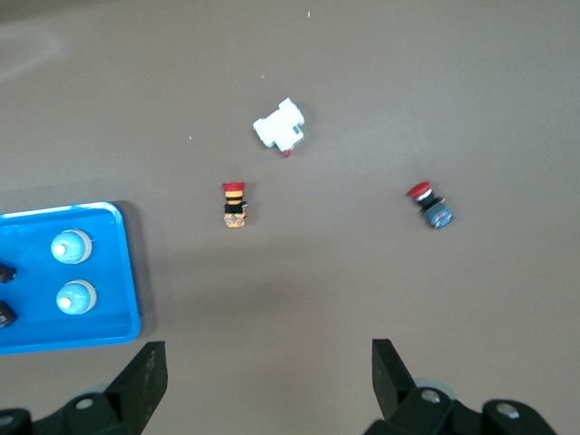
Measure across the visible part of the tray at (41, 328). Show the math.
Real span ≈ 26.0 cm
Opposite edges: (57, 208), (71, 347)
Span in the image = √((71 − 57)² + (347 − 208)²) = 140 px
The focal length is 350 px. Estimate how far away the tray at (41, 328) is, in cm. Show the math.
Distance = focal length × real span / span in the image = 350 × 26.0 / 140 = 65.0 cm
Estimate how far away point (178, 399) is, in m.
0.675
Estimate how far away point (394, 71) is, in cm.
58.8
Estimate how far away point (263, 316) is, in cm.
64.6
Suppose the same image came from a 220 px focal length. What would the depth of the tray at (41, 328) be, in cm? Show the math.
Distance = focal length × real span / span in the image = 220 × 26.0 / 140 = 40.9 cm
